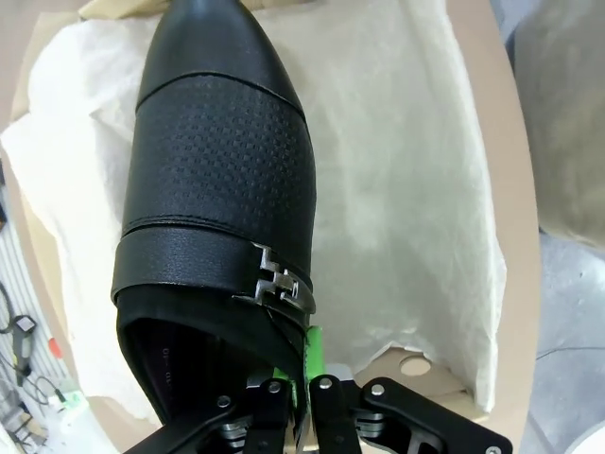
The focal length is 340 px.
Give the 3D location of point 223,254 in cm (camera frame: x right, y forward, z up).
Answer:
(-1.9, 9.0, -0.4)

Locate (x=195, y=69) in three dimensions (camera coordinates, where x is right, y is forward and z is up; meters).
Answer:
(-0.034, 0.106, 0.058)

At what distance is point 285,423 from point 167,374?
45mm

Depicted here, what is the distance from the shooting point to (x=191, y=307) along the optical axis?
3.41 inches

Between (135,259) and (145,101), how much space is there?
0.204ft

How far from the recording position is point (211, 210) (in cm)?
9.4

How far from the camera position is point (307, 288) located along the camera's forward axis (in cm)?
10.9

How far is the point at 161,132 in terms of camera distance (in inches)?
4.06

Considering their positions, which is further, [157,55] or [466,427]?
[157,55]

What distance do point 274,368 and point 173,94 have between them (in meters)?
0.097

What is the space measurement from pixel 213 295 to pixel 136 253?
26mm

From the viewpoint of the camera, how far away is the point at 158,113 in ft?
0.349

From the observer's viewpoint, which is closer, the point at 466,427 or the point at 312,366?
the point at 466,427

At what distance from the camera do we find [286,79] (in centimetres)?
12.2

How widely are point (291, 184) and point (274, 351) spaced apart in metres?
0.052

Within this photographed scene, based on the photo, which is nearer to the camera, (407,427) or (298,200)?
(407,427)

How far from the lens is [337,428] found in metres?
0.080

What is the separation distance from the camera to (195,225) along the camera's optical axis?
0.091 meters

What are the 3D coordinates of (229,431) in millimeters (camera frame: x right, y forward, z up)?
(-19, 88, -56)

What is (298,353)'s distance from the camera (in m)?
0.102

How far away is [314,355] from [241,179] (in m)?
0.063
